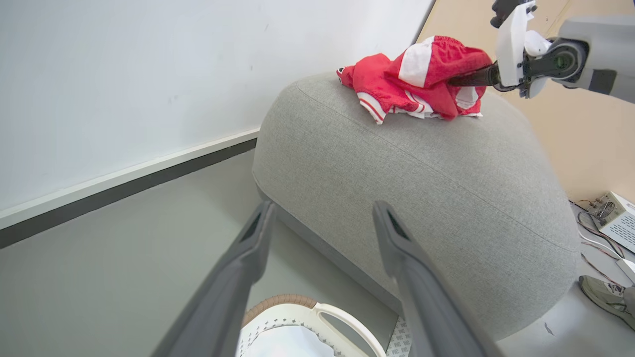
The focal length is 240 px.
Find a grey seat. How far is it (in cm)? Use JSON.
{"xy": [459, 171], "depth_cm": 33.9}
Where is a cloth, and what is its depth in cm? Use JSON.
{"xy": [400, 86], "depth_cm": 36.0}
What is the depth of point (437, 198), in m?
0.335
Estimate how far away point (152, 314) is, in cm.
38.1
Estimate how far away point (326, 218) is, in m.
0.435
